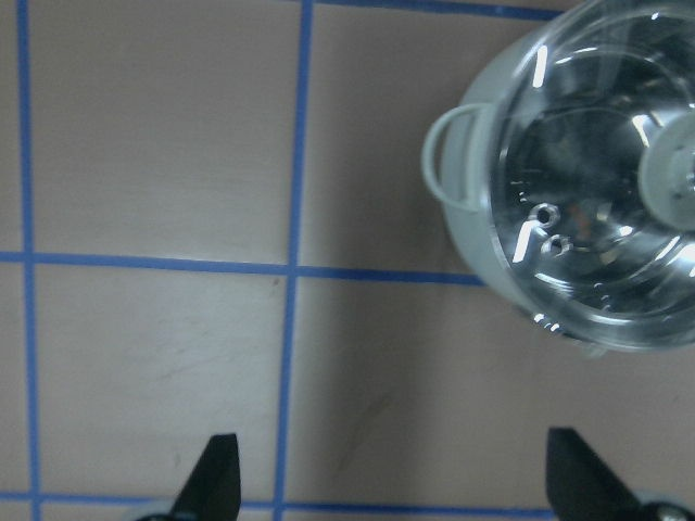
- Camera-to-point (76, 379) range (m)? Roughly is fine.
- 0.48 m from the camera.
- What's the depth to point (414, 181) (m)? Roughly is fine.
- 0.46 m, roughly.
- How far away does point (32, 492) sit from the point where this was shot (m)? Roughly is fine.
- Around 0.49 m.
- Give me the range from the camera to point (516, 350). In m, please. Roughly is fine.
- Depth: 0.49 m.
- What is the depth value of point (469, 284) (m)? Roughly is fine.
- Its depth is about 0.48 m.
